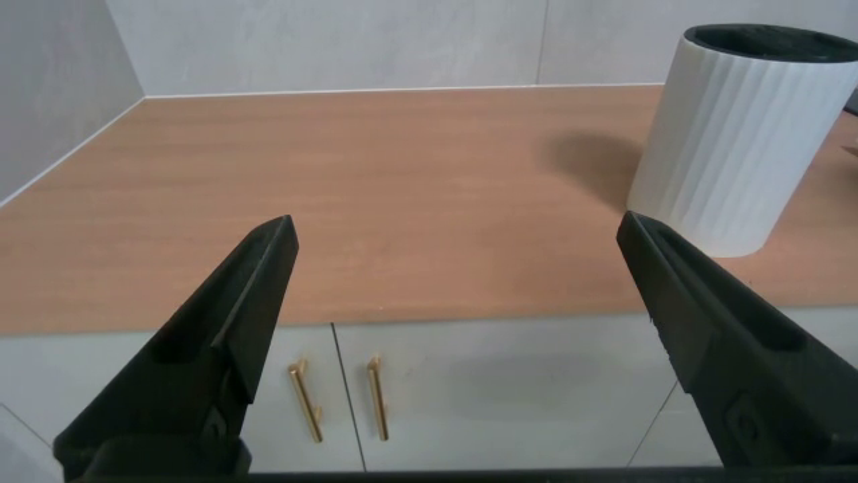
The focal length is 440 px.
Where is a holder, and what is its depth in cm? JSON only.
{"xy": [743, 134], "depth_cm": 38.0}
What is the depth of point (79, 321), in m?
0.396
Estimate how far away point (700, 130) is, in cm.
40.1
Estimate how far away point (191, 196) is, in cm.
55.3
